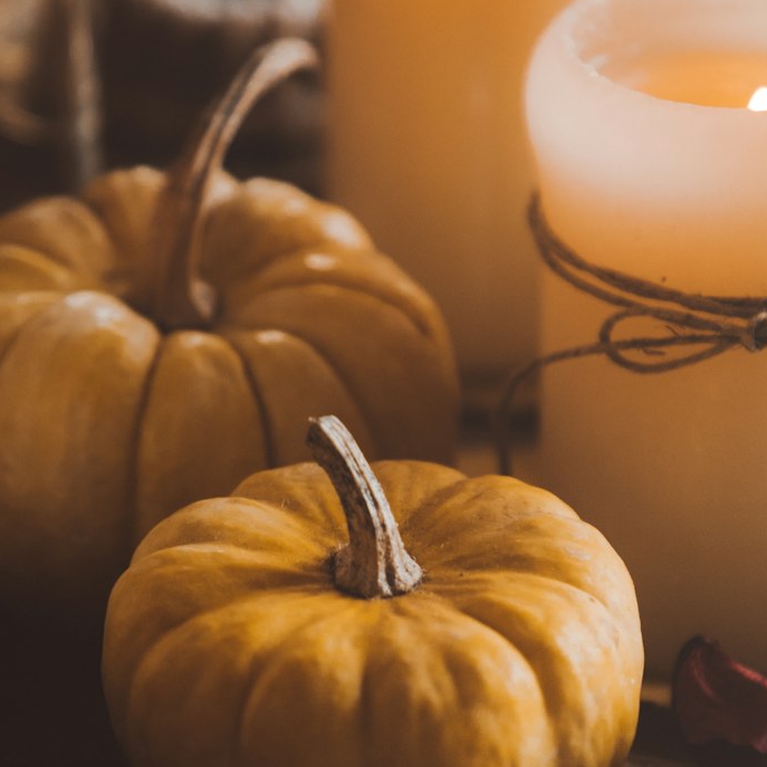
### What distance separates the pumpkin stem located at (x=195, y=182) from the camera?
Depth: 509 millimeters.

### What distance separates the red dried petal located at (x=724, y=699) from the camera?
Depth: 467 millimeters.

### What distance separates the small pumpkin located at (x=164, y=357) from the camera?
Depth: 498 millimeters.

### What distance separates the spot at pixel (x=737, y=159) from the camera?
Depth: 455 millimeters.

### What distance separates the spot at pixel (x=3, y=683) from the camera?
Depth: 487 millimeters.

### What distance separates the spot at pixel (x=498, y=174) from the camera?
Depth: 576 millimeters.

